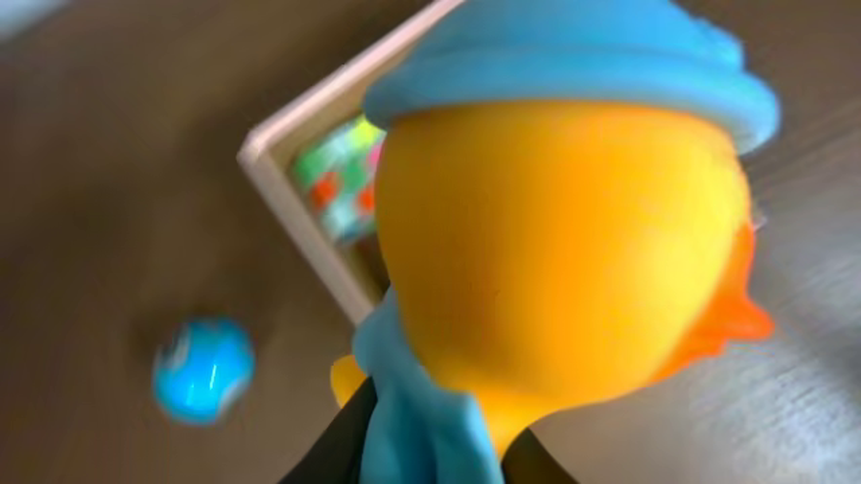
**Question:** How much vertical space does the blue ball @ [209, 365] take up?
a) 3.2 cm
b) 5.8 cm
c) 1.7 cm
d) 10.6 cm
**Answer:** b

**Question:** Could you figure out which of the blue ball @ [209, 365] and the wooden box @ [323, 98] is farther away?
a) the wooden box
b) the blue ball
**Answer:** b

